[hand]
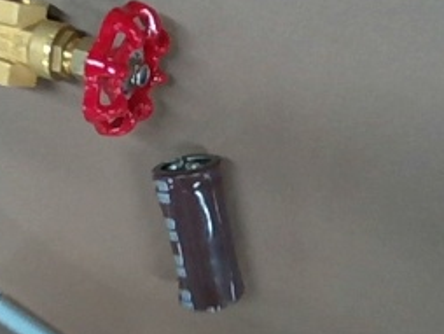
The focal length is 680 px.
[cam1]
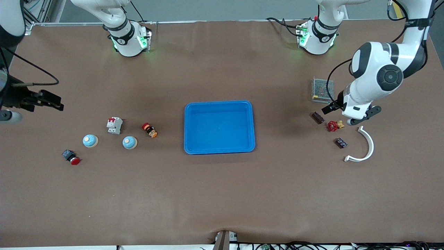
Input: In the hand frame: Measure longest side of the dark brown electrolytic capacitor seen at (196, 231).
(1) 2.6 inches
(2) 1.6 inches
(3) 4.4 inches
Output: (1) 2.6 inches
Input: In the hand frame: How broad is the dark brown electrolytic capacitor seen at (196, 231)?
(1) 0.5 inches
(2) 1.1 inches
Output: (2) 1.1 inches
